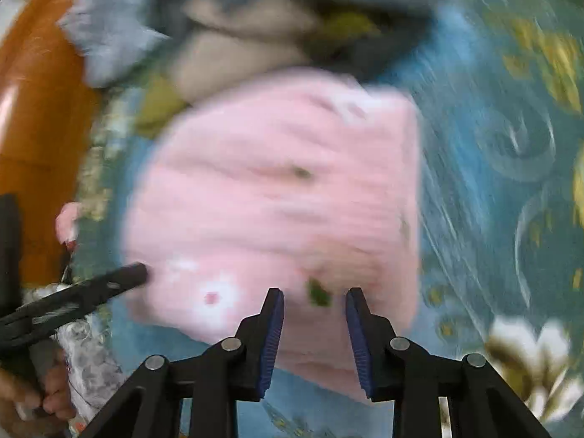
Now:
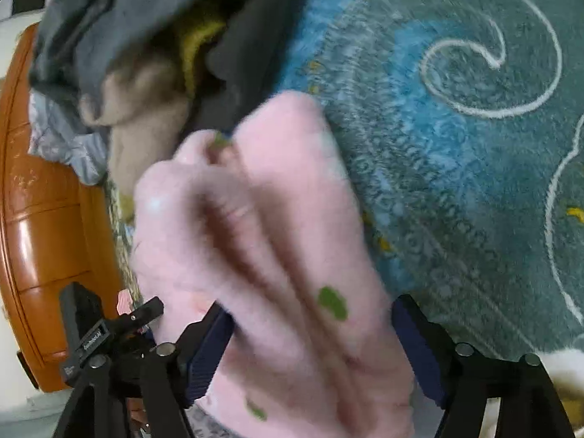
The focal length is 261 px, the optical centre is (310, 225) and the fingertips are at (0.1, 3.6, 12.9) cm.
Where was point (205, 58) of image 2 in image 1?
[356, 41]
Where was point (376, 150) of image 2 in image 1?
[435, 162]
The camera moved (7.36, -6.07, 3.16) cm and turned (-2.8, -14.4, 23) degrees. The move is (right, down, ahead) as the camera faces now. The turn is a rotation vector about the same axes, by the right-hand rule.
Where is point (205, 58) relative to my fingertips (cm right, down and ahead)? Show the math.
In image 1: (356, 41)
Lens distortion: too large to triangulate
Depth ≈ 14.2 cm
Right of the camera ≈ -7.3 cm
Down from the camera ≈ -11.6 cm
Offset = (right, down, depth) - fingertips = (-7.3, -11.6, 14.2) - (0.1, 3.6, 12.9) = (-7.4, -15.2, 1.3) cm
Between the fingers? no
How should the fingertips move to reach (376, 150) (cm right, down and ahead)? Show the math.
In image 1: (435, 162)
Lens distortion: too large to triangulate
Depth ≈ 11.3 cm
Right of the camera ≈ 3.0 cm
Down from the camera ≈ -3.4 cm
Offset = (right, down, depth) - fingertips = (3.0, -3.4, 11.3) - (0.1, 3.6, 12.9) = (2.9, -7.0, -1.6) cm
Between the fingers? no
